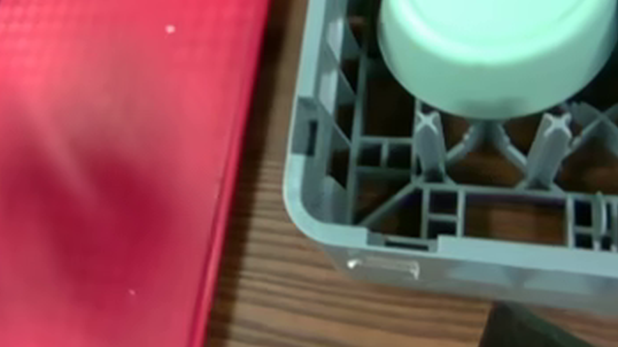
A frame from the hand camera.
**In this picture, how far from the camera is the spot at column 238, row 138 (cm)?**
38.7 cm.

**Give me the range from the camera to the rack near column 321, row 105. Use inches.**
Maybe 11.7 in.

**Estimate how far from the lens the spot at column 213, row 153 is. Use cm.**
I'd estimate 40.0 cm.

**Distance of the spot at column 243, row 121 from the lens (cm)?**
The depth is 39.0 cm.

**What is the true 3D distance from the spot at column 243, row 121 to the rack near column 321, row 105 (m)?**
Looks like 0.106 m.

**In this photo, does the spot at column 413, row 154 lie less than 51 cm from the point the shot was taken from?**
Yes.

